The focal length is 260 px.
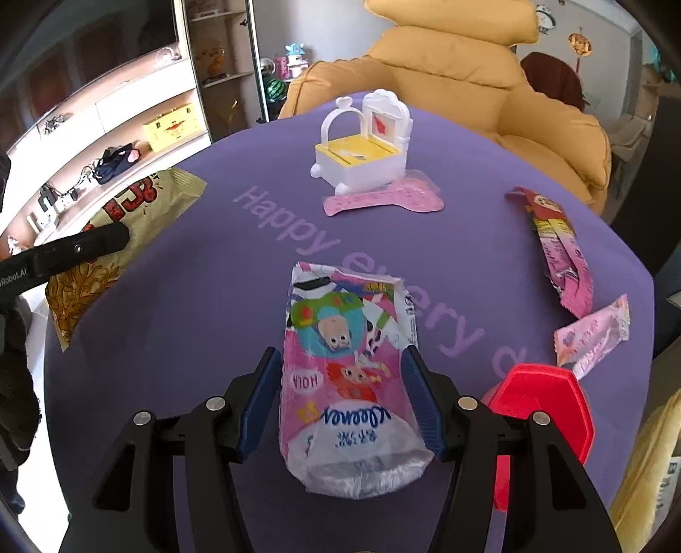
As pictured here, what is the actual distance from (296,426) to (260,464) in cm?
3.4

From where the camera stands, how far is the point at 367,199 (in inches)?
8.07

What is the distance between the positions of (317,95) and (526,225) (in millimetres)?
430

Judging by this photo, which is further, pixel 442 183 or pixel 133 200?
pixel 442 183

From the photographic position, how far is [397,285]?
0.455ft

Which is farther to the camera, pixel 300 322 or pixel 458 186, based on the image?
pixel 458 186

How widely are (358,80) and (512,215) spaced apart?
1.536 feet

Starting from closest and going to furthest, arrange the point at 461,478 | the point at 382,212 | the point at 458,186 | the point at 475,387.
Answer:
1. the point at 461,478
2. the point at 475,387
3. the point at 382,212
4. the point at 458,186

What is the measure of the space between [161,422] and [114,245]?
123 millimetres

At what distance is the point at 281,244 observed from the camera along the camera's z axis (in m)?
0.18

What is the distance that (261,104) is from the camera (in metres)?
1.44

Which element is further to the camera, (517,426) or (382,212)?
(382,212)

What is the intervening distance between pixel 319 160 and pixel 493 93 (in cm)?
77.5

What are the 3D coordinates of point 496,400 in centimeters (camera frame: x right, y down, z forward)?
(6.2, 4.8, 8.3)

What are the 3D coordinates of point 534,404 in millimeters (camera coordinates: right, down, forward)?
(101, 65, 98)

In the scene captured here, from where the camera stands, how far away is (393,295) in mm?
134

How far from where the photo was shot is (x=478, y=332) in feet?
0.44

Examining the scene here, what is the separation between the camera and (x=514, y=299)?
0.15m

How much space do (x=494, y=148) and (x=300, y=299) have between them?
13.59 inches

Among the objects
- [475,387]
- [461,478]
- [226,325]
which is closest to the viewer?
[461,478]

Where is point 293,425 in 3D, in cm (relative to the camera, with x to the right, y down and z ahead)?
(-1.9, 5.8, 9.1)

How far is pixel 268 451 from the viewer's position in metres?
0.10

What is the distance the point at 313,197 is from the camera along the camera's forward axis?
212mm
